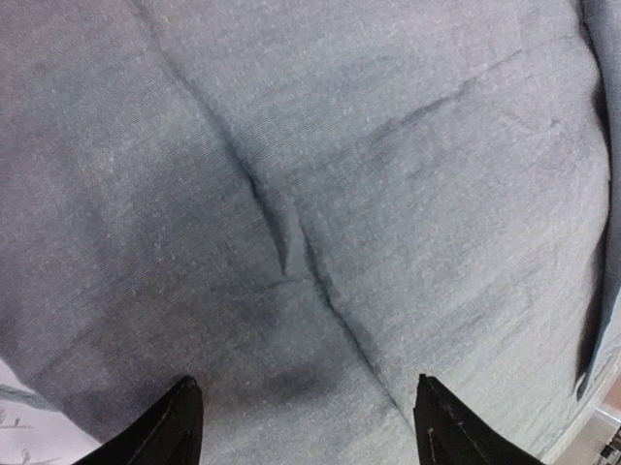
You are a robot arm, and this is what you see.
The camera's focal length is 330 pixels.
Q: What distance separates pixel (94,217) from pixel (466,129), in mm?
A: 129 mm
Q: Straight-line distance, pixel (176,383) to pixel (140,384), in mm?
A: 12 mm
Q: Check if pixel (466,129) is closer to camera than pixel (94,217). (Y/N)
A: N
Q: Along the viewing direction, how far away is pixel (185,365), in mm?
A: 91 mm
Q: How far are pixel (102,321) and pixel (185,365) from each other, in mm?
A: 29 mm
Q: If I'm looking through this camera, how far away is pixel (102,321), in mm?
A: 81 mm
Q: i need the depth for pixel (176,383)
(Unit: mm)
A: 91 mm
Q: What distance is pixel (151,66) from the camera at, in mm?
A: 76 mm
